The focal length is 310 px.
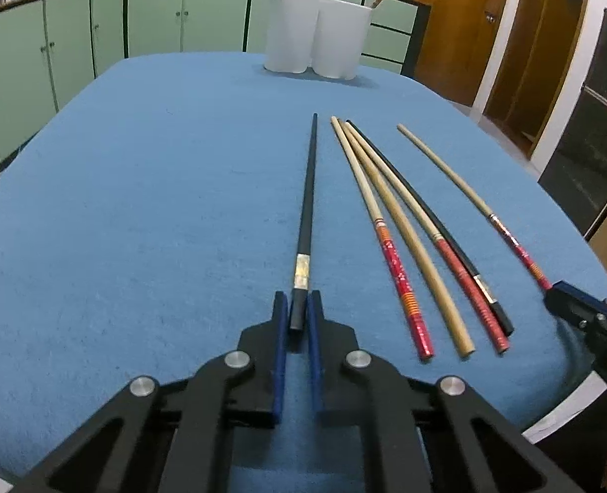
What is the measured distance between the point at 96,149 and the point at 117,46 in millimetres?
2188

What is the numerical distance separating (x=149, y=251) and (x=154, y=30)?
2.293 metres

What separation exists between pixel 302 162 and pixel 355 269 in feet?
0.337

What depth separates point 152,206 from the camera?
0.167m

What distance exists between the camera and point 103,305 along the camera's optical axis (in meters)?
0.119

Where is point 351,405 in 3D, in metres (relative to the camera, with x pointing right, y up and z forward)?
(0.012, -0.041, 0.070)

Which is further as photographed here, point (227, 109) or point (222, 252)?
point (227, 109)

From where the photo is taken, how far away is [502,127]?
2.241 m

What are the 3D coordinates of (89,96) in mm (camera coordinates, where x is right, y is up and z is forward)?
(-272, 187, 281)

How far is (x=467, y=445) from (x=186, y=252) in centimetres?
14.5

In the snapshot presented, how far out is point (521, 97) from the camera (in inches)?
84.73

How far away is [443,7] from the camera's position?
1808 mm

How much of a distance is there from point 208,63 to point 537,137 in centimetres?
240.1

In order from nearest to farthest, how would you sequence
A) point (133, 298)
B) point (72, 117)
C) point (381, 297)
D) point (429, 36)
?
1. point (133, 298)
2. point (381, 297)
3. point (72, 117)
4. point (429, 36)

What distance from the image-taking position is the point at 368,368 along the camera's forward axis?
0.252 ft

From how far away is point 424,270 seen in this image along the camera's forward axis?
0.162 meters

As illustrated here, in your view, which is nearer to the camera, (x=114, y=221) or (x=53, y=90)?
(x=114, y=221)

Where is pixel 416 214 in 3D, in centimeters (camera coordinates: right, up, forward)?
(7.7, 2.1, 19.8)

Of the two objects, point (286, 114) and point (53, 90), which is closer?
point (286, 114)

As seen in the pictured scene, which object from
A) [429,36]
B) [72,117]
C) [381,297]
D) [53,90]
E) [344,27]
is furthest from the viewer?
[429,36]

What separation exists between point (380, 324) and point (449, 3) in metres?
2.933

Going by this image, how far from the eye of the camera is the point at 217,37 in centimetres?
166.2

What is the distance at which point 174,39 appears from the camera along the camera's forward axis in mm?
1636
